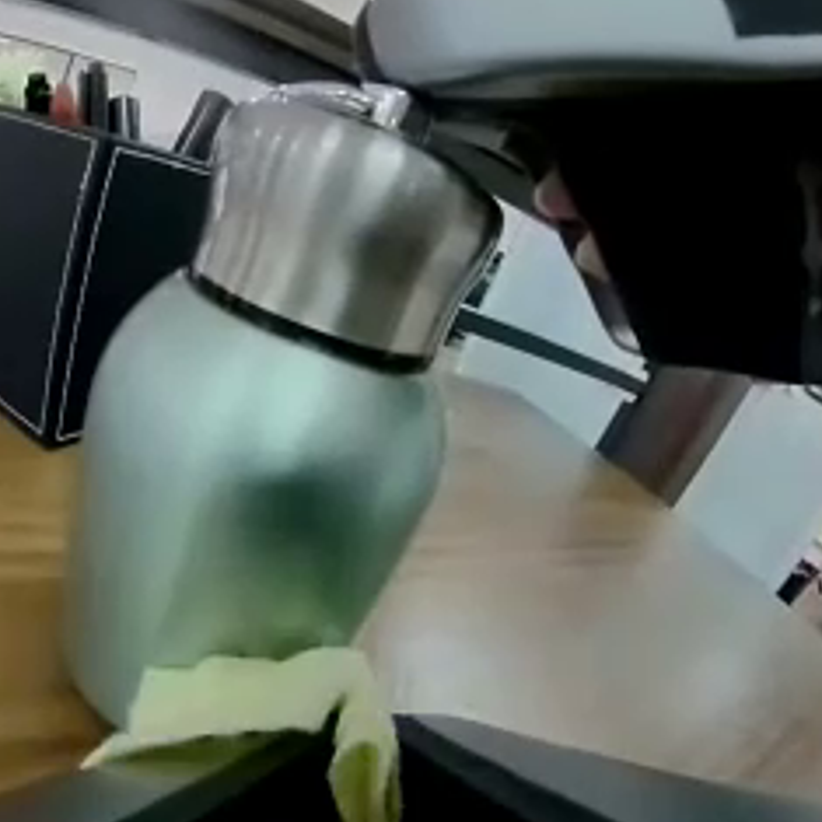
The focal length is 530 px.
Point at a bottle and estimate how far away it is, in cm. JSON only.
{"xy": [264, 431], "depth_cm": 8.0}
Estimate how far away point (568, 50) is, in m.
0.066
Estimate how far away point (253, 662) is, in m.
0.112
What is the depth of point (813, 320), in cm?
10.5
